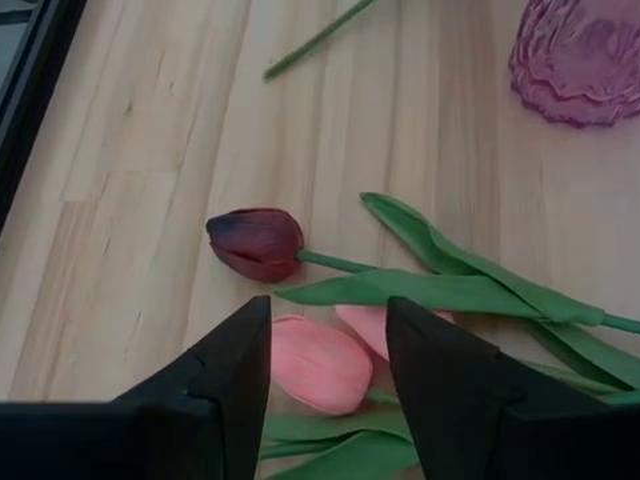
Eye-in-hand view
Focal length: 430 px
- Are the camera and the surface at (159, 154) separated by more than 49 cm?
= No
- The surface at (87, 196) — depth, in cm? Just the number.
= 24.4
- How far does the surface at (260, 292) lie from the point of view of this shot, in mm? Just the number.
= 205
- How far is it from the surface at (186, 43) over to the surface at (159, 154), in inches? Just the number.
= 3.2
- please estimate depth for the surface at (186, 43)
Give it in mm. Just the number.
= 273
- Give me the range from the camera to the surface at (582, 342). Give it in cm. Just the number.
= 17.0
